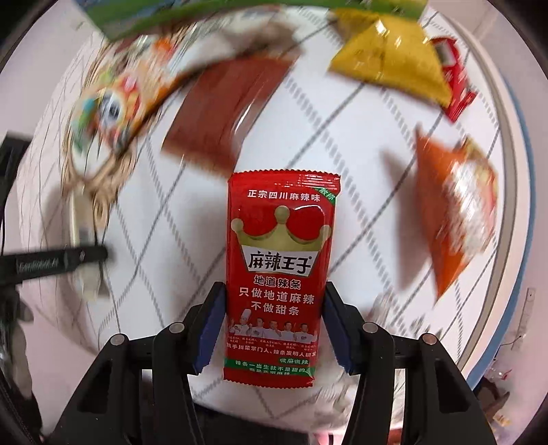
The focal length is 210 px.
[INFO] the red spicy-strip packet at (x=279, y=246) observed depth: 9.4 centimeters
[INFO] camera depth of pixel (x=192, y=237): 14.9 centimeters
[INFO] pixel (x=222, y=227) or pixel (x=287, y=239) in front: pixel (x=287, y=239)
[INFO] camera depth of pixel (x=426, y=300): 12.3 centimeters
